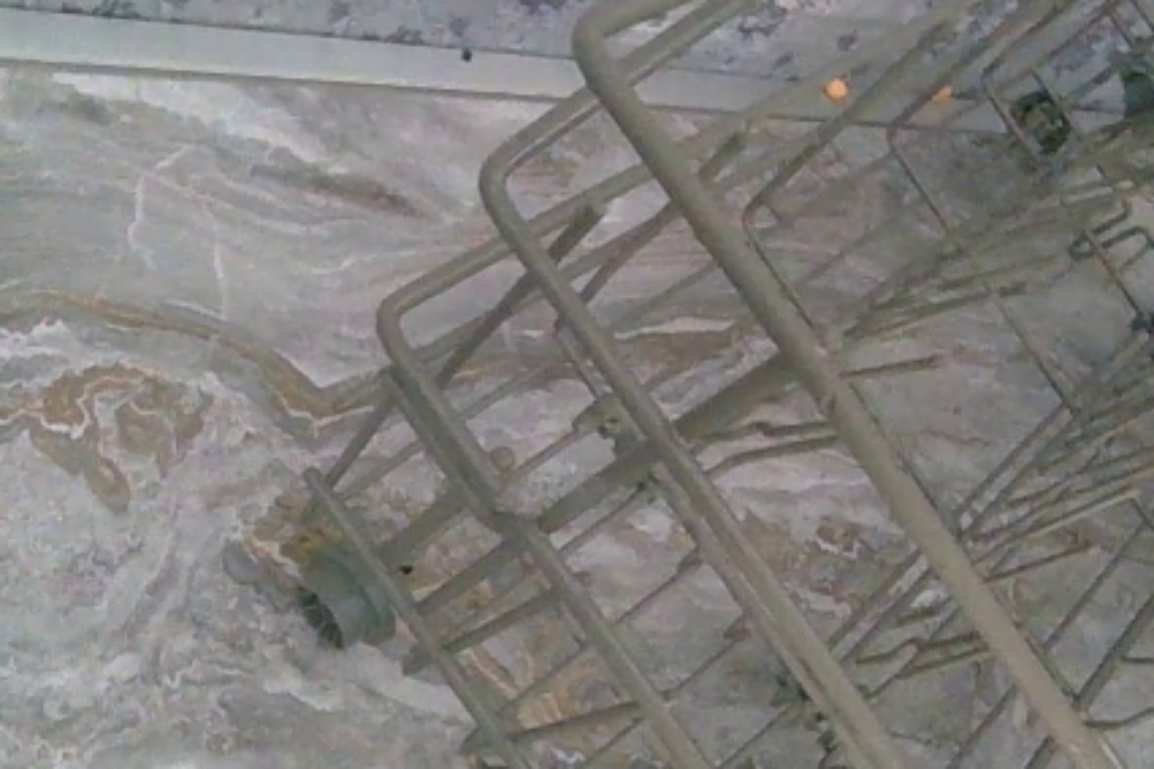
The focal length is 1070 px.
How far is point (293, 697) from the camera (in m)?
0.339
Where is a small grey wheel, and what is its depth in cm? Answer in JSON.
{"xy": [345, 605], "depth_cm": 32.0}
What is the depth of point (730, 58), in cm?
53.1
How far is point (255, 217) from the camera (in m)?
0.385
